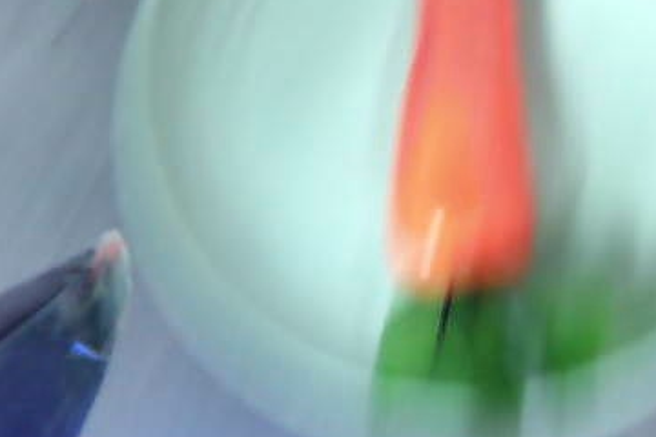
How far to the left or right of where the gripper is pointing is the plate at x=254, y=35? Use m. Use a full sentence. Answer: The arm's lateral step to align the jaws with the plate at x=254, y=35 is 0.055 meters left.
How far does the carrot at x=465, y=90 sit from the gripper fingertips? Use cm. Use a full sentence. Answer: The straight-line distance between the gripper tips and the carrot at x=465, y=90 is 10.0 centimeters.
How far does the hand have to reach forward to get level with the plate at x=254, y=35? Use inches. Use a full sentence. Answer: The approach depth from the fingertips to the plate at x=254, y=35 is about 6.1 inches.
